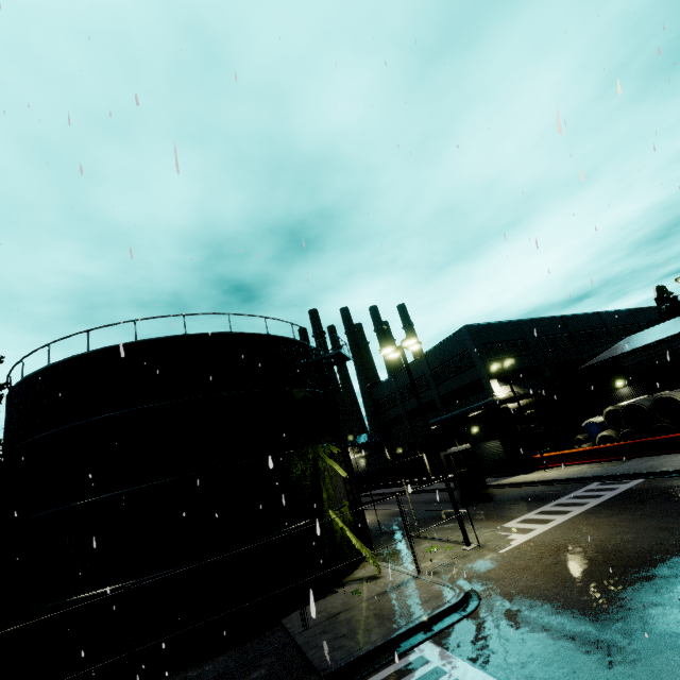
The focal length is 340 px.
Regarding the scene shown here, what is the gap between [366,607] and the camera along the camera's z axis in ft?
38.9

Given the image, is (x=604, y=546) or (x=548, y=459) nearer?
(x=604, y=546)

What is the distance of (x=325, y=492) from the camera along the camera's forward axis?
1653cm

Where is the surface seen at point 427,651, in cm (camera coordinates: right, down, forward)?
(227, 808, 881)

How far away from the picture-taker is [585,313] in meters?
45.2

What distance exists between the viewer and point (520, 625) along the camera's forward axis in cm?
884

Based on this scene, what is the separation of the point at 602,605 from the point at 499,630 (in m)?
2.69

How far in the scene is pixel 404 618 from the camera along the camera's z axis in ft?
33.7

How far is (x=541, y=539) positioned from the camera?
1441 centimetres

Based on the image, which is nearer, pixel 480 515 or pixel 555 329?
pixel 480 515

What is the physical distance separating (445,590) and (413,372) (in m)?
34.5

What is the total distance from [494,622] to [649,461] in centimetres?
1982

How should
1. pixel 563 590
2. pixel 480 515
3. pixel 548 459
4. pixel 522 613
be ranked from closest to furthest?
pixel 522 613 < pixel 563 590 < pixel 480 515 < pixel 548 459

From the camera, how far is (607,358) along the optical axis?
32.8 metres

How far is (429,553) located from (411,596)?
5.12 metres

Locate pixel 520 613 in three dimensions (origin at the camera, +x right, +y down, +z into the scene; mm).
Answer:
(4966, 7544, 9375)

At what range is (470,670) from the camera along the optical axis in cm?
767

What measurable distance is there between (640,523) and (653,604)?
21.3ft

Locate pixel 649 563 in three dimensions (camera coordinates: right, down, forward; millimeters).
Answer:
(9181, 6630, 10078)

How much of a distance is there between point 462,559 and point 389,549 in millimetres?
5595

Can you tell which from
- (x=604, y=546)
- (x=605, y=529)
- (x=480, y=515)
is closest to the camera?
(x=604, y=546)

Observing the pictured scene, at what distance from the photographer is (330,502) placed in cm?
1675
